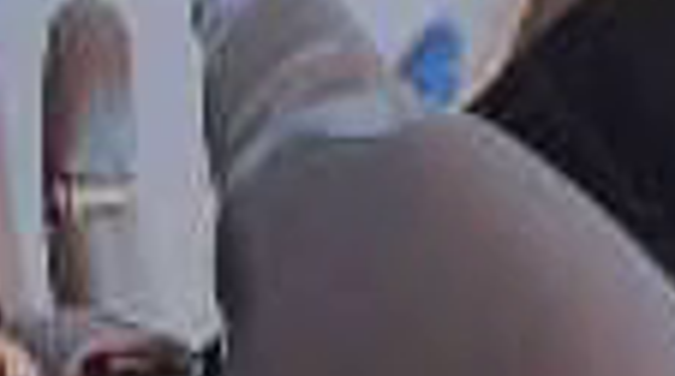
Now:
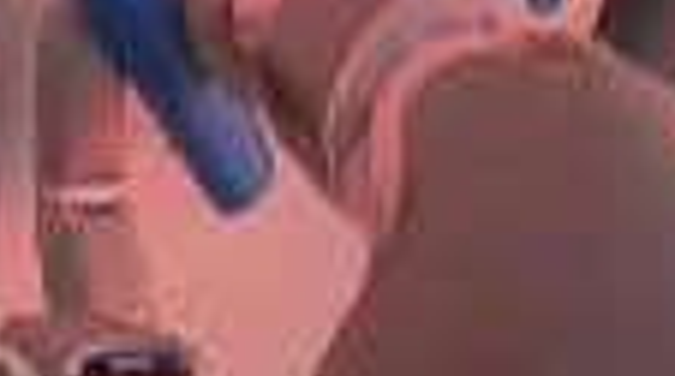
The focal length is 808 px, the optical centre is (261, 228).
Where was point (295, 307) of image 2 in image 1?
out of view
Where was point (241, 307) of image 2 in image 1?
out of view
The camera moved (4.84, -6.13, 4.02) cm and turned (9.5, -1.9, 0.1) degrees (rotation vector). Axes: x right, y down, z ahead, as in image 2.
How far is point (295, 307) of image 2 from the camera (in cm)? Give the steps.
Match in image 1: out of view, so can't triangulate
Depth ≈ 27.4 cm
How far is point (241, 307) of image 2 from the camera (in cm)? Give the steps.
Match in image 1: out of view, so can't triangulate
Depth ≈ 24.7 cm
